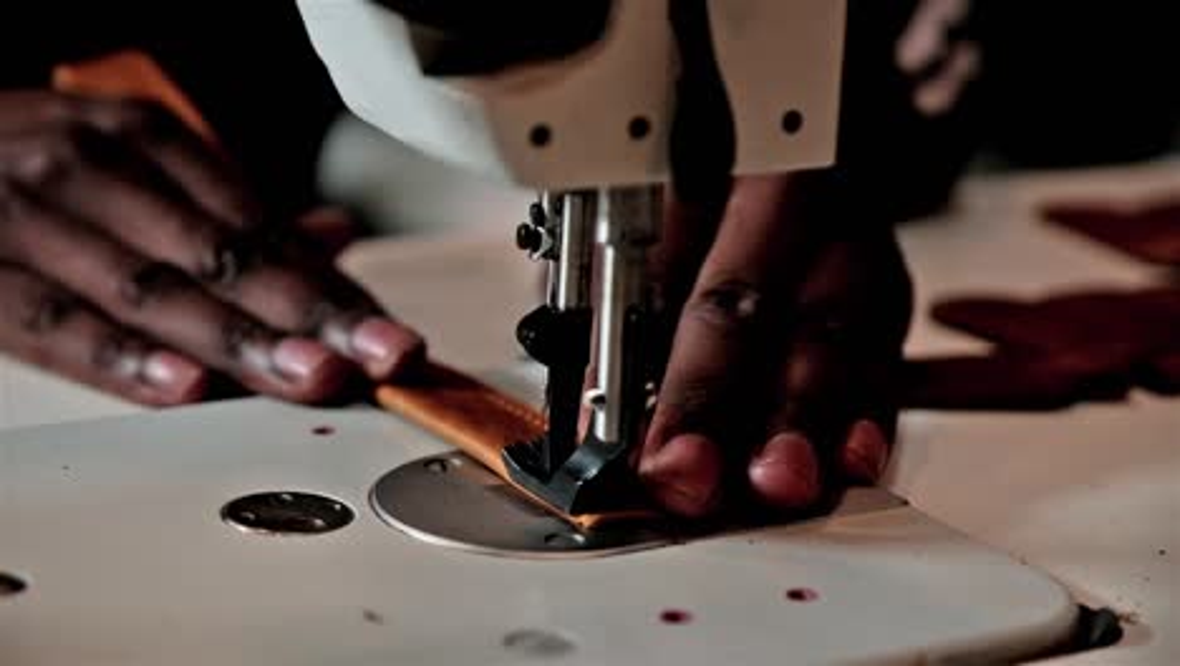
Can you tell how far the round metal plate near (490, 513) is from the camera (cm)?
The camera is 63.2 cm from the round metal plate near (490, 513).
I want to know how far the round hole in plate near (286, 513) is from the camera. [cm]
Around 63.3 cm.
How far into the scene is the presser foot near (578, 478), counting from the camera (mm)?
I'd estimate 626 mm.
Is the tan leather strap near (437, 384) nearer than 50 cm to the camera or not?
No.
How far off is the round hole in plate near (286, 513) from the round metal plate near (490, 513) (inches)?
Somewhere around 1.5 in.
